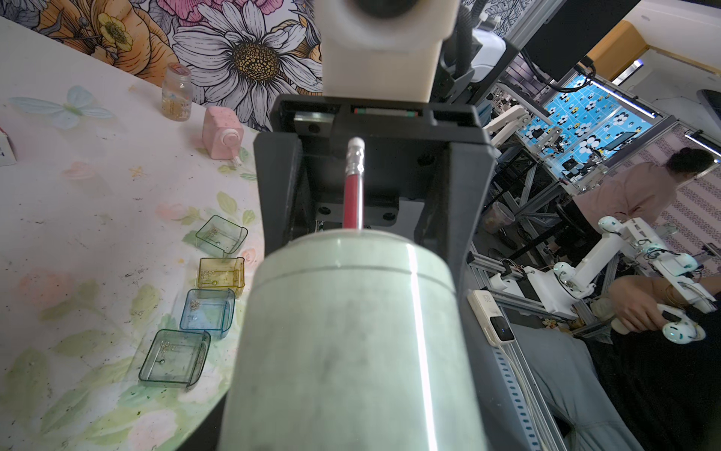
From the lens, the table at (98, 218) is about 353 millimetres away.
From where the picture was taken, the red pencil at (353, 196) is about 90 millimetres away.
As the crow flies, the table at (98, 218) to the red pencil at (353, 196) is 442 millimetres.
The actual distance between the spot at pixel (549, 421) and the spot at pixel (532, 407) is close to 42 millimetres.
Looking through the camera, the spot at pixel (532, 407) is about 545 millimetres away.
Relative to the camera, the spot at pixel (582, 69) sits at a depth of 692 millimetres.
